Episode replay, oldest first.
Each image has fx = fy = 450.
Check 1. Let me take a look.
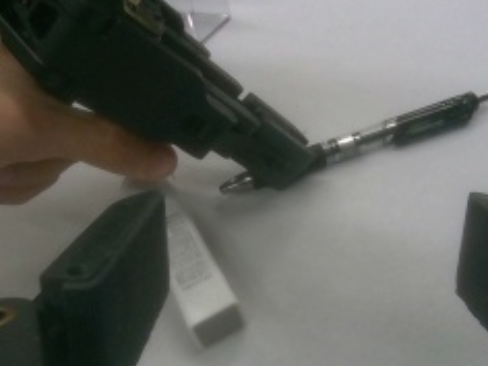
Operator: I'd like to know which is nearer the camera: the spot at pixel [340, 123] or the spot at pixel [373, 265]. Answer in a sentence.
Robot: The spot at pixel [373, 265] is the nearer one.
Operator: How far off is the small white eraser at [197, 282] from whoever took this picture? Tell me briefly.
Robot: About 6.6 in.
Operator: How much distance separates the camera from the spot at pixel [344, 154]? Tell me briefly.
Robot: Around 8.9 in.
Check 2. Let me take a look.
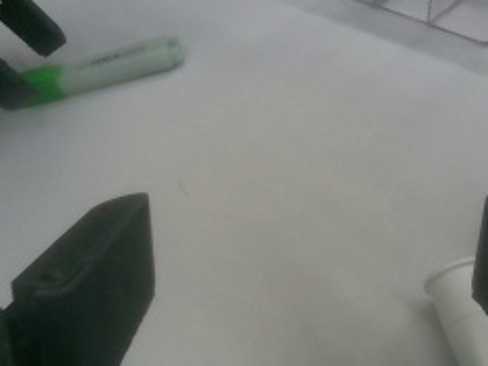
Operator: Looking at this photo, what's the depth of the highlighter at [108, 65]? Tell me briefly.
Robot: Close to 11.7 in.
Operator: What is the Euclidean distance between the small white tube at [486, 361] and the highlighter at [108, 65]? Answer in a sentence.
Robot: It comes to 10.5 in.
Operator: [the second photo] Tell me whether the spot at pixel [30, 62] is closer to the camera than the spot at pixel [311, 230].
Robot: No.
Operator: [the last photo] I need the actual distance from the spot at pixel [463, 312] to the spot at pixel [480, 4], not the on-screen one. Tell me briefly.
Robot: Estimated: 7.2 in.
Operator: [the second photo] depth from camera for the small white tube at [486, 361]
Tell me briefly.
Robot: Close to 5.0 in.
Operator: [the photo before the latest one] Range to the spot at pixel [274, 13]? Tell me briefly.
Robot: Roughly 14.6 in from the viewpoint.
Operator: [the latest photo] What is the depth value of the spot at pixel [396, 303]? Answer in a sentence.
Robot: Its depth is about 6.6 in.
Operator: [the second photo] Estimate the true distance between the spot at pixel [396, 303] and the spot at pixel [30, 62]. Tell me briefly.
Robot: Somewhere around 12.2 in.
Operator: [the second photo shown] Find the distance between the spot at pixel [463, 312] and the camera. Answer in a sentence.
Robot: I'd say 5.5 in.
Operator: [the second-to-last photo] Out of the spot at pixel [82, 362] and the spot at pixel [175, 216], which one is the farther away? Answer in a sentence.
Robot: The farther one is the spot at pixel [175, 216].
